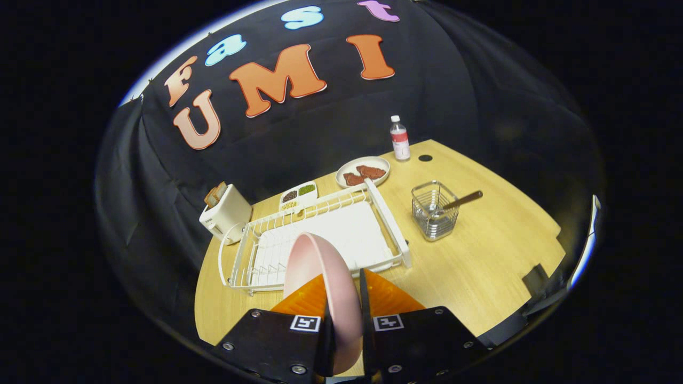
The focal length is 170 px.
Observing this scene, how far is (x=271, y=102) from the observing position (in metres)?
0.536

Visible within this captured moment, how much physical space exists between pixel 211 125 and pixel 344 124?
1.959 ft

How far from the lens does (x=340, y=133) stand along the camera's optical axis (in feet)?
2.226

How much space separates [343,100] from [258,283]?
29.89 inches

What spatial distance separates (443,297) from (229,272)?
0.554 meters

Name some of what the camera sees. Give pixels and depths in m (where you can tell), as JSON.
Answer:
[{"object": "white dish rack", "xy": [349, 229], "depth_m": 0.424}, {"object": "pink plate", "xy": [315, 272]}]

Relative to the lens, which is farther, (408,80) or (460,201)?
(408,80)

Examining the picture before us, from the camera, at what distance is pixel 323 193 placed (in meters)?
0.610

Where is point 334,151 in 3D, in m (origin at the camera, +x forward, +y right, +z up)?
(0.727, -0.051, 0.235)

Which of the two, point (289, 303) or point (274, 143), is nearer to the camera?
point (289, 303)

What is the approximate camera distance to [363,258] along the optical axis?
343 millimetres

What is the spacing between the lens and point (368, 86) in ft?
1.836

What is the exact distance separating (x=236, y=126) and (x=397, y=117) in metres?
0.632

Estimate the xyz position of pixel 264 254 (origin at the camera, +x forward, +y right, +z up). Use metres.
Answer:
(0.426, -0.227, -0.177)

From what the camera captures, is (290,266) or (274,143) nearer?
(290,266)

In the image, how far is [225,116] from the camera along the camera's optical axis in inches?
20.28

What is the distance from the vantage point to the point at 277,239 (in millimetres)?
467

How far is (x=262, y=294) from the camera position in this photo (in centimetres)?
32.3
